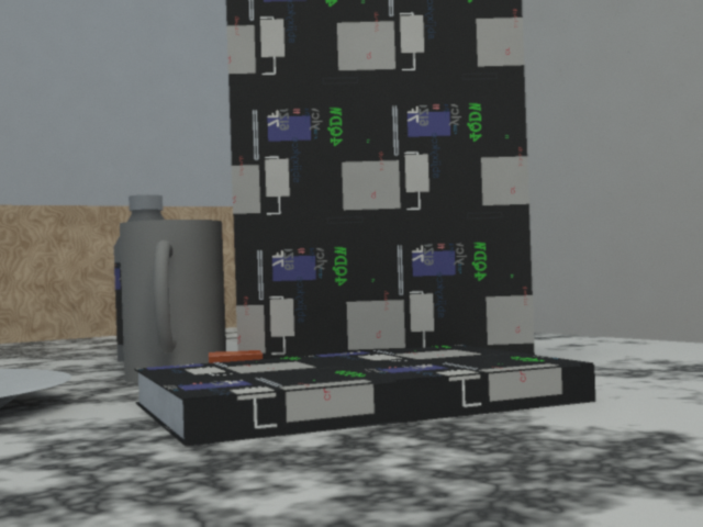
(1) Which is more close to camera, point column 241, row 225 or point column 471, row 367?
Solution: point column 471, row 367
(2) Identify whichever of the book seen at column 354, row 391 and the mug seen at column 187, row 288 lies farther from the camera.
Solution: the mug
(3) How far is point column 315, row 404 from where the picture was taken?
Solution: roughly 41.7 cm
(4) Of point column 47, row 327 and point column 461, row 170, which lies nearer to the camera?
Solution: point column 461, row 170
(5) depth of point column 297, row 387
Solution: roughly 42.0 cm
